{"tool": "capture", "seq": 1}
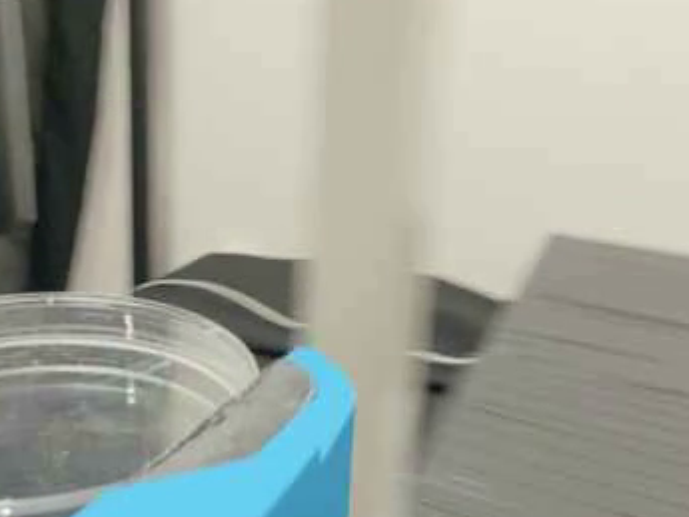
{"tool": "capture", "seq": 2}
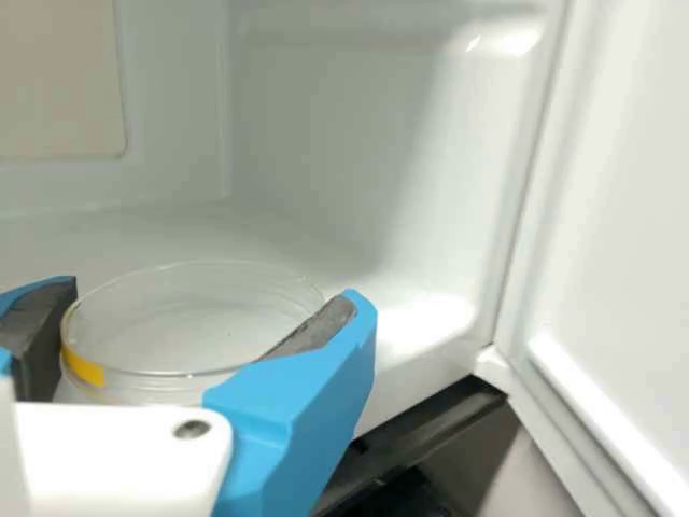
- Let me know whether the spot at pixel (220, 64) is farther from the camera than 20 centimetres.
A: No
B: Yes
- B
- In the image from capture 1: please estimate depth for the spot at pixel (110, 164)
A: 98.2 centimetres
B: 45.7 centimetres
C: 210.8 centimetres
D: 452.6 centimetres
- A
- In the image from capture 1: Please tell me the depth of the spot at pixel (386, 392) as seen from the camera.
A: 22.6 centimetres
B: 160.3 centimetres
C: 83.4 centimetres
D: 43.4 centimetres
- A
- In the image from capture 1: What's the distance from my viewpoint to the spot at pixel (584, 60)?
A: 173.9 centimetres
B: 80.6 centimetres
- B
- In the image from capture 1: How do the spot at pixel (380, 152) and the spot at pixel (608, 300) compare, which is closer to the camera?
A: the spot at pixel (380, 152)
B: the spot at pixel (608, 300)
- A
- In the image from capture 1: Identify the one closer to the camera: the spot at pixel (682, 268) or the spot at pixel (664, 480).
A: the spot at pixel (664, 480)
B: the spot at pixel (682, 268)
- A
